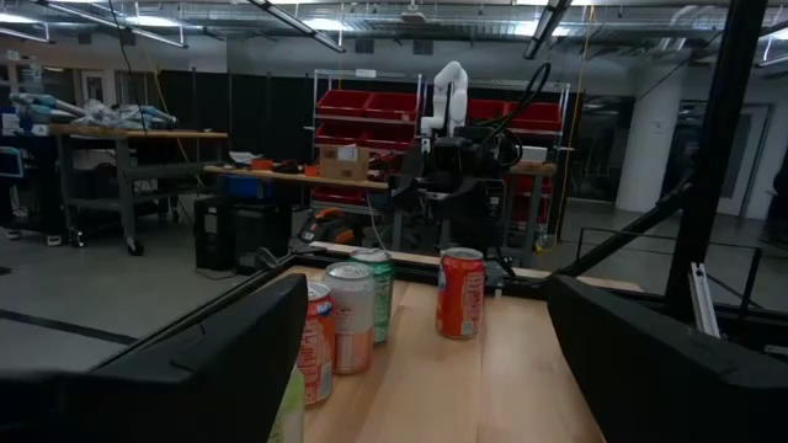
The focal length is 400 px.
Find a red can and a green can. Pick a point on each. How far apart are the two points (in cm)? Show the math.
Red can: pixel (461, 277), depth ≈ 55.2 cm
Green can: pixel (373, 257), depth ≈ 52.5 cm
Offset in the image plane ≈ 12.3 cm
Depth offset = 55.2 - 52.5 = 2.7 cm
Straight-line distance = √(offset in the image plane² + depth offset²) = √(12.3² + 2.7²) = 12.6 cm
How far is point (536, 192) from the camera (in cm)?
331.5
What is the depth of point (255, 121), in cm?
422.8
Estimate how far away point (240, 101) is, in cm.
423.1
